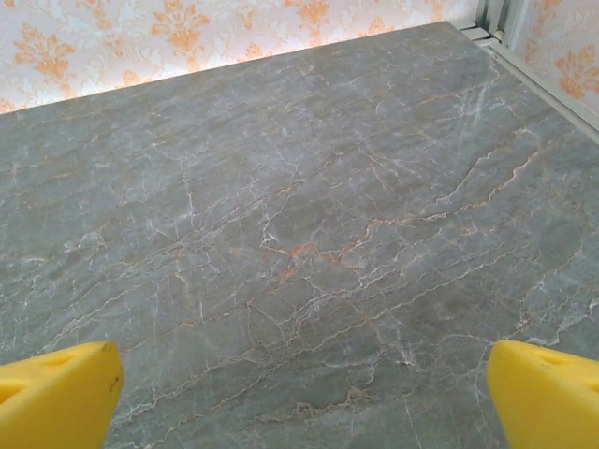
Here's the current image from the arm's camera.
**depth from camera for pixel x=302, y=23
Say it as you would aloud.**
Four hundred two millimetres.

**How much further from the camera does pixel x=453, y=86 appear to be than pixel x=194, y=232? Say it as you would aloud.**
Seventy-four millimetres.

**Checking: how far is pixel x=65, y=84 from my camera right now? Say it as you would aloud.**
Three hundred ninety-eight millimetres.

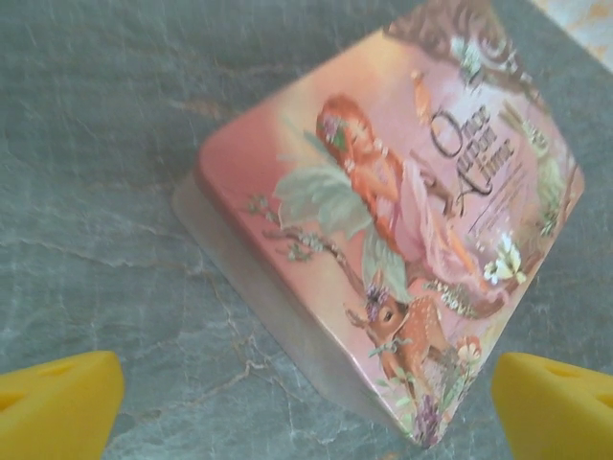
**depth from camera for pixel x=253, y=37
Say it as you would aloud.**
Two hundred sixty-three millimetres.

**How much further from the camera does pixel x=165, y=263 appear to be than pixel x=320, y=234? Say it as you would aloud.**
Forty-nine millimetres.

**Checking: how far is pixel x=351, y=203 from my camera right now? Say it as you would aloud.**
One hundred seventy-seven millimetres.

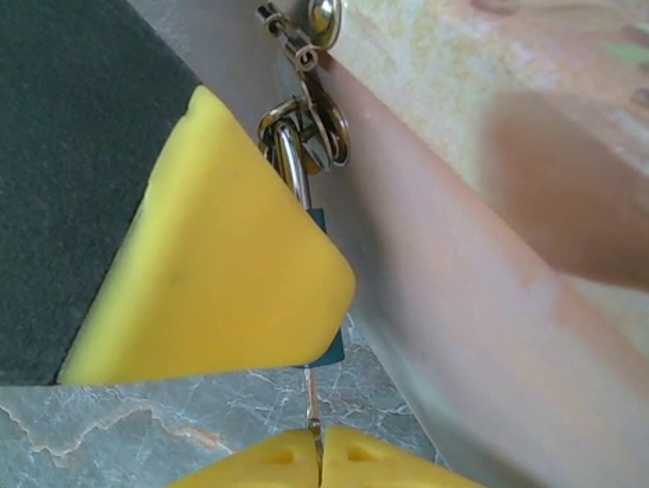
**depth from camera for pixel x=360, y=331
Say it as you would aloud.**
Two hundred three millimetres.

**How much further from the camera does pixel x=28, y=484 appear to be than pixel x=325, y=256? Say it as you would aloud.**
One hundred forty-four millimetres.

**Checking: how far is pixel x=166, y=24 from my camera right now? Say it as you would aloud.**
Three hundred thirty-five millimetres.

